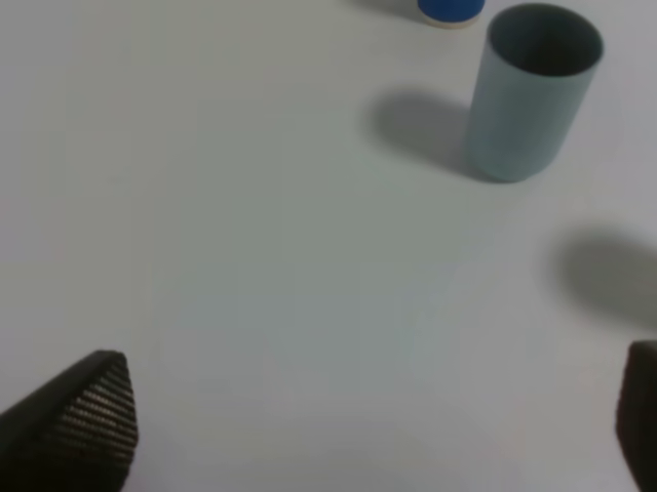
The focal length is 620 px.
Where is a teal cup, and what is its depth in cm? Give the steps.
Location: (534, 92)
Opposite edges: (479, 70), (575, 114)
Apparent size = sqrt((575 - 479)^2 + (114 - 70)^2) = 106 px
True size: about 6.6 cm
Depth = focal length * true size / apparent size = 620 * 6.6 / 106 = 38.6 cm
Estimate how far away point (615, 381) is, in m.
0.363
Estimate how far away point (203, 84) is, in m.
0.491
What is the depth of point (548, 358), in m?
0.370
